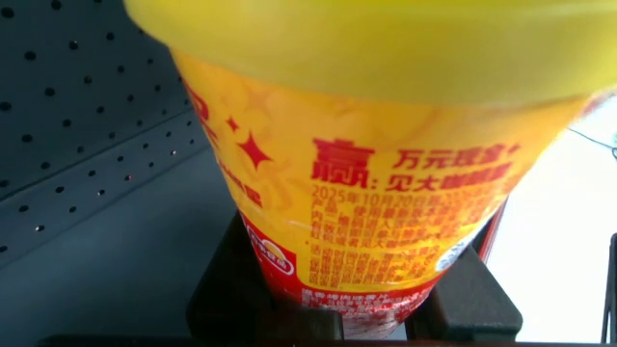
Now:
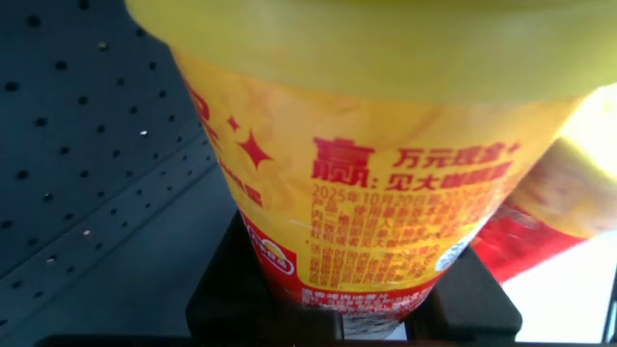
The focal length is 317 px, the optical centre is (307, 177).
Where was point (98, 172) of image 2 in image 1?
[81, 124]
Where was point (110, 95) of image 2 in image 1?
[100, 47]
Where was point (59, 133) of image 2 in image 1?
[47, 71]
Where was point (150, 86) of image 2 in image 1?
[139, 49]
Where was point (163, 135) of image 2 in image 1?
[148, 103]
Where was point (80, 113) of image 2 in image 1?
[69, 57]
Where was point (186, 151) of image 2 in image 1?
[170, 128]
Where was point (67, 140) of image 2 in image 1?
[54, 81]
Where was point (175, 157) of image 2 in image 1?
[159, 131]
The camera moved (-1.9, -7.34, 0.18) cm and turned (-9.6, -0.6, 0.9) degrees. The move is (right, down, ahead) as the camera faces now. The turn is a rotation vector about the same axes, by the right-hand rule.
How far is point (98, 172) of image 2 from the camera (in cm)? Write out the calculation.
Same point in image 1: (81, 124)
Lens distortion: small
Corrected for the turn = (81, 124) rotated by (9.6, 0.6, -0.9) degrees = (75, 72)
Disparity in y = 72 - 172 = -100 px
Pixels from centre = 72 - 177 = -105 px
Depth = (focal length * move down - pixels from centre * move ahead) / disparity = (317 * (-7.34) - (-105) * 0.18) / (-100) = (-2326.78 - (-18.9)) / (-100) = -2307.88 / (-100) = 23.1 cm
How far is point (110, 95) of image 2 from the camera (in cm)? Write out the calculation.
Same point in image 1: (100, 47)
Lens distortion: small
Corrected for the turn = (100, 47) rotated by (9.6, 0.6, -0.9) degrees = (84, -15)
Disparity in y = -15 - 95 = -110 px
Pixels from centre = -15 - 177 = -192 px
Depth = (focal length * move down - pixels from centre * move ahead) / disparity = (317 * (-7.34) - (-192) * 0.18) / (-110) = (-2326.78 - (-34.56)) / (-110) = -2292.22 / (-110) = 20.8 cm
